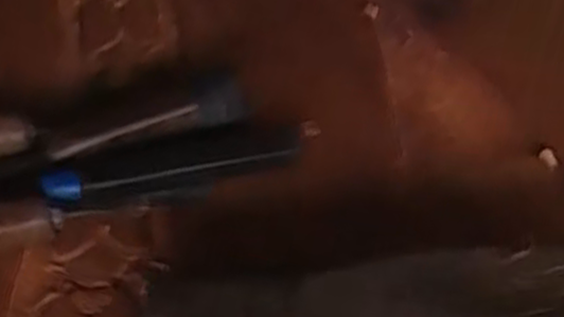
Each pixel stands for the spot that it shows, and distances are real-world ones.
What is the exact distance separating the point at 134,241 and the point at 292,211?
0.093 metres

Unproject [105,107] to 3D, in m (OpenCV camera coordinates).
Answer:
(-0.112, -0.032, 0.526)

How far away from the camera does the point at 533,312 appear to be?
0.365m

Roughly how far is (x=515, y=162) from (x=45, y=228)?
272 millimetres

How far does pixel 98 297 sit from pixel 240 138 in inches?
4.88

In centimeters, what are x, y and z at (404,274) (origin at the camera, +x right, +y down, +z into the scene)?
(5.7, 5.3, 38.6)

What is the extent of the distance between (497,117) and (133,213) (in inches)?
8.98

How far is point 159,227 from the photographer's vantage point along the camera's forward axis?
468 mm

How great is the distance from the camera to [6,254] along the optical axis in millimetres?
457

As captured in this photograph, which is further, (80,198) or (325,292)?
(80,198)

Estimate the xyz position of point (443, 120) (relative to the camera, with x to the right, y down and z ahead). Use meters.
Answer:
(0.098, -0.023, 0.511)

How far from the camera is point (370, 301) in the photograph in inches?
14.66

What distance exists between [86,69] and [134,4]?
0.068m

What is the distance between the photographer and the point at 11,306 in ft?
1.439

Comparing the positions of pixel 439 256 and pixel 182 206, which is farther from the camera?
pixel 182 206

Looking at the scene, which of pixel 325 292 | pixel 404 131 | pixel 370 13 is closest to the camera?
pixel 325 292

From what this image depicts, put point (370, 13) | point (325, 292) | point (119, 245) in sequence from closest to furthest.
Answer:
point (325, 292), point (119, 245), point (370, 13)

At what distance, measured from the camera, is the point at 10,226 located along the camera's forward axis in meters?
0.446

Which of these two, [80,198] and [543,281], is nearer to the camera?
[543,281]

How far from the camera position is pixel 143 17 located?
608 millimetres

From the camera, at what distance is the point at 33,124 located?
0.508 m

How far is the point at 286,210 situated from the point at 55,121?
0.511 feet

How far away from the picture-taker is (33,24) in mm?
617
